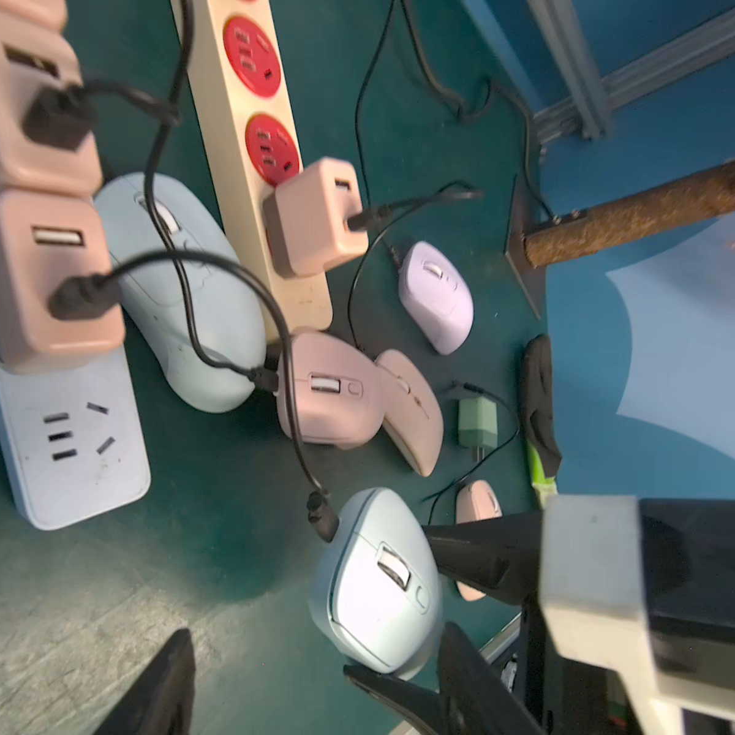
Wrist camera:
**If the robot finishes with the cream power strip at pixel (236, 72) and moves on to the white power strip at pixel (64, 417), is its sideways motion in the image to the right or left?
(a) left (b) right**
(a) left

**If only the blue mouse can be moved, which way, left or right, should it go in the camera image to line up with the gripper?
(a) left (b) right**
(b) right

**Working leftmost-first in the camera view, which should be grasped before the other, the blue mouse or the white power strip at pixel (64, 417)?
(a) the blue mouse (b) the white power strip**
(b) the white power strip

**For a narrow frame that holds only half the photo, right or left, which half should go in so the cream power strip at pixel (236, 72) is excluded?
(a) right (b) left**
(a) right

**In a y-up frame laid over the photo, is the y component of the offset vector from the cream power strip at pixel (236, 72) toward the white power strip at pixel (64, 417) positive or negative?
(a) negative (b) positive**
(a) negative

